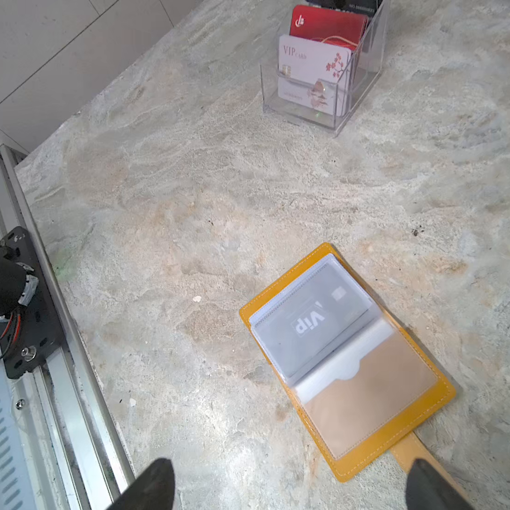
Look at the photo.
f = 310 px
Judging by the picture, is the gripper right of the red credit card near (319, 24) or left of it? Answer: Left.
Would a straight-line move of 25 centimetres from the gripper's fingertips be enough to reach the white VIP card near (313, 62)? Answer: No.
